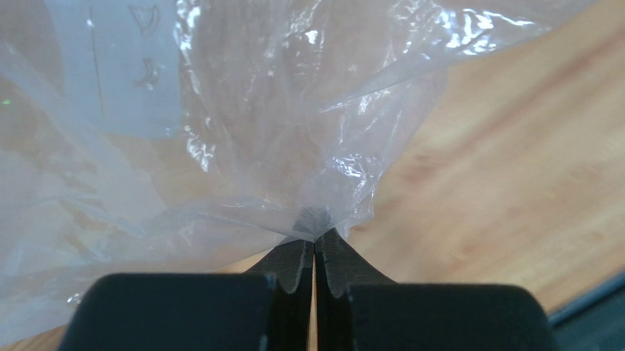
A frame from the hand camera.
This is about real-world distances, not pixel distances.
straight-line distance point (x=212, y=49) to point (x=368, y=200):
159 mm
range point (x=439, y=241) to point (x=27, y=275):
337 mm
farther object (point (x=212, y=49) | point (x=439, y=241)):
point (x=439, y=241)
straight-line distance point (x=208, y=255) to point (x=297, y=166):
104 mm
